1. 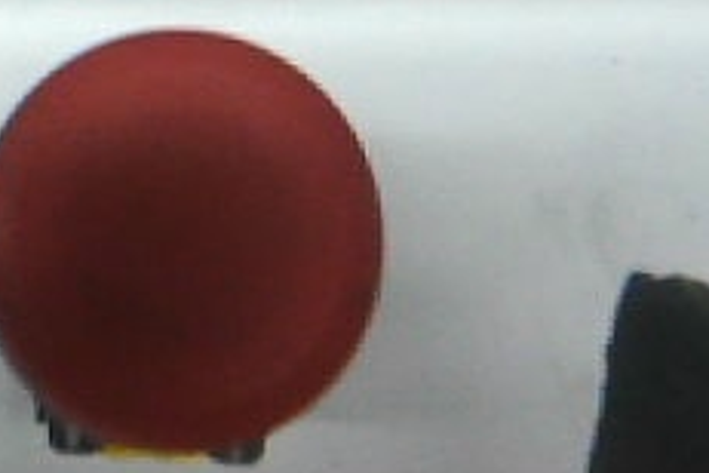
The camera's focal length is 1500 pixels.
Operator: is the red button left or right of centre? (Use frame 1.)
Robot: left
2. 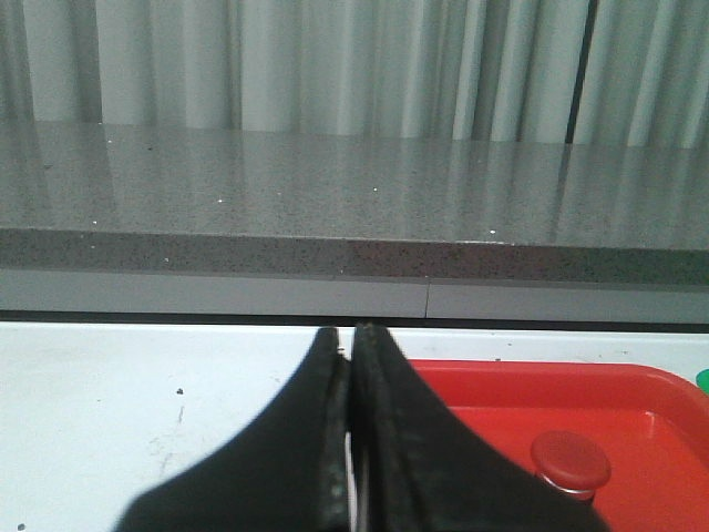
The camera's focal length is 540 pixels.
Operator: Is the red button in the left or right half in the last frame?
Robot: right
